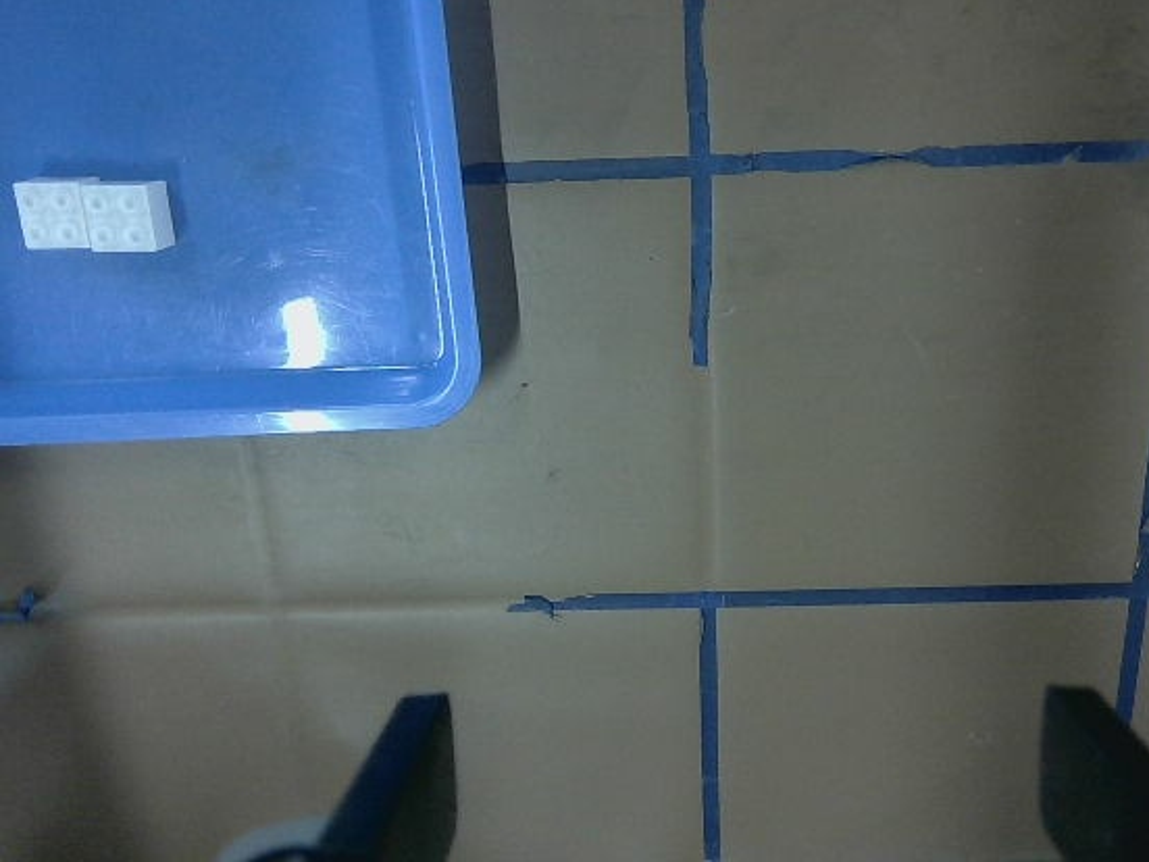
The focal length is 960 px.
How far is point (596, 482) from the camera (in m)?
0.52
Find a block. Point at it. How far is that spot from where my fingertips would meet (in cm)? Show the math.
Where the fingertips would meet: at (743, 717), depth ~ 16.0 cm
Block: at (128, 215), depth ~ 46.1 cm
Ahead = object depth - fingertip depth = 46.1 - 16.0 = 30.1 cm
Right of the fingertips ~ -27.5 cm
Down from the fingertips ~ -12.7 cm
Total distance = sqrt(ahead**2 + right**2 + down**2) = sqrt(30.1**2 + (-27.5)**2 + (-12.7)**2) = 42.7 cm
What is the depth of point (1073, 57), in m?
0.45
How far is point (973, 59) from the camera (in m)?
0.45
